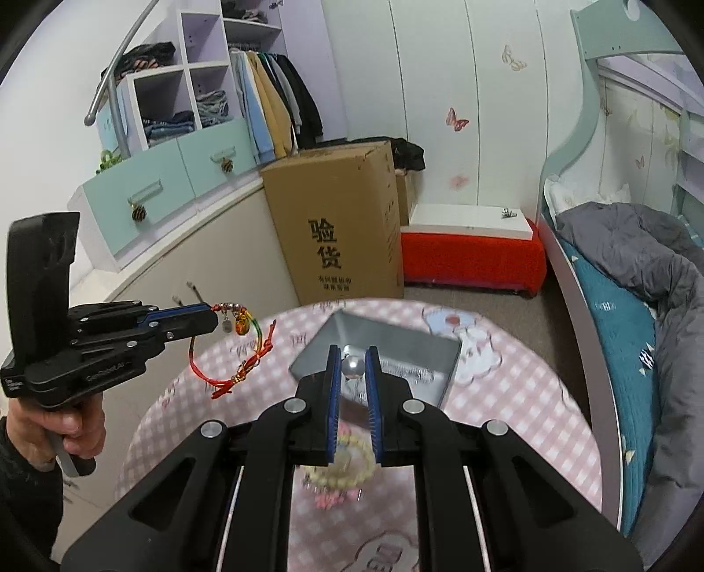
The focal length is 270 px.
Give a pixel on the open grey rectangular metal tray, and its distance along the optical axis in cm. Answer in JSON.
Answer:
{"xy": [440, 352], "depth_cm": 26.2}

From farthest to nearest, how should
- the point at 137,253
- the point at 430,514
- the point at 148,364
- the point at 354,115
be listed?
the point at 354,115 > the point at 137,253 > the point at 148,364 > the point at 430,514

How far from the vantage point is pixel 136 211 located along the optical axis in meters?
0.58

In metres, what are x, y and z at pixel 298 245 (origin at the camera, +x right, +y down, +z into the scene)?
(-0.215, -0.167, 1.090)

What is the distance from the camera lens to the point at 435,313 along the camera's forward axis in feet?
1.19

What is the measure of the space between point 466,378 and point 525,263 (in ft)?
3.78

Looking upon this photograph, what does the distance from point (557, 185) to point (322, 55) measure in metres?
1.43

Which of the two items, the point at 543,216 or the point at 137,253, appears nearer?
the point at 137,253

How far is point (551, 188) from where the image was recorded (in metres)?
1.06

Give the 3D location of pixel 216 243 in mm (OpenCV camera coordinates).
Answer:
(-448, -143, 822)

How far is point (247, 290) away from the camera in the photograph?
0.98 m

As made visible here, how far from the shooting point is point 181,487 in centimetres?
4.5

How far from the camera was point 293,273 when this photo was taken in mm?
1203

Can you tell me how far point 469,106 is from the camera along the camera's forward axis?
1073mm

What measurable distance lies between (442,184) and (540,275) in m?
0.73

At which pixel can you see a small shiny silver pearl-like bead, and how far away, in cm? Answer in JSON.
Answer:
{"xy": [353, 368], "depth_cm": 12.4}

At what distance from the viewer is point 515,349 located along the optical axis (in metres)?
0.28

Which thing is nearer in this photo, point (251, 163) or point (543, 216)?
point (251, 163)

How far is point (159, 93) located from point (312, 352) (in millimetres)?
1158

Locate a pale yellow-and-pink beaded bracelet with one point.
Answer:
(339,467)
